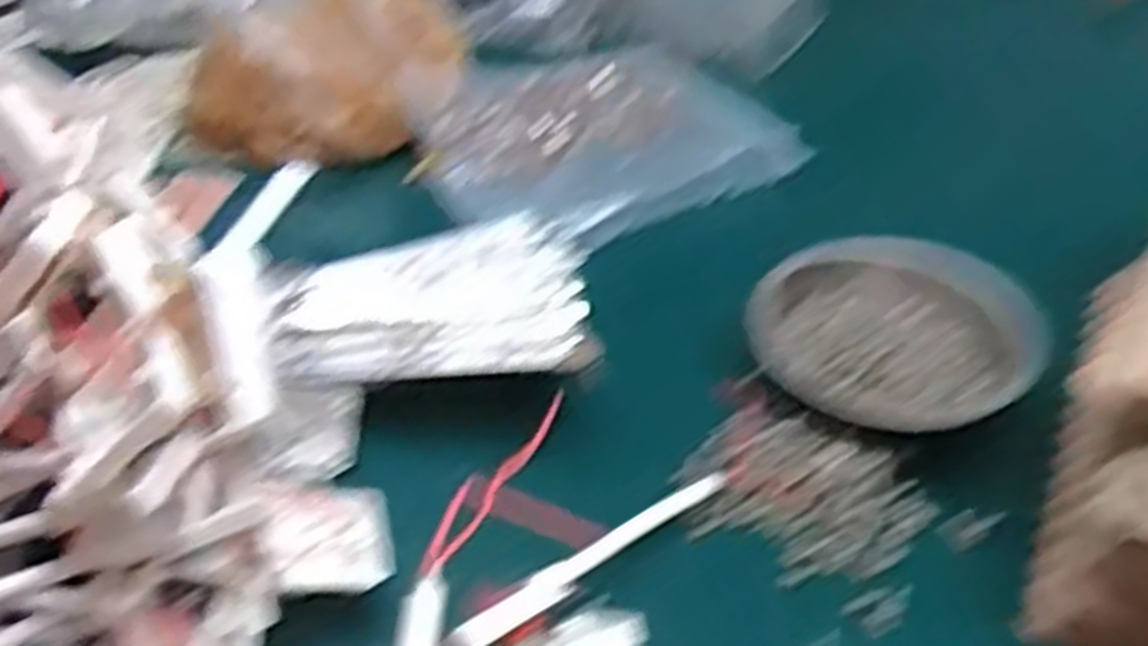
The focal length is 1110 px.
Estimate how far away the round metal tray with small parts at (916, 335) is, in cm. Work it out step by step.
Edges: (746, 335), (1052, 335)
Real span: about 15.1 cm
Span in pixels = 1052 - 746 = 306 px
Distance from the camera = focal length * real span / span in pixels = 1110 * 15.1 / 306 = 54.8 cm
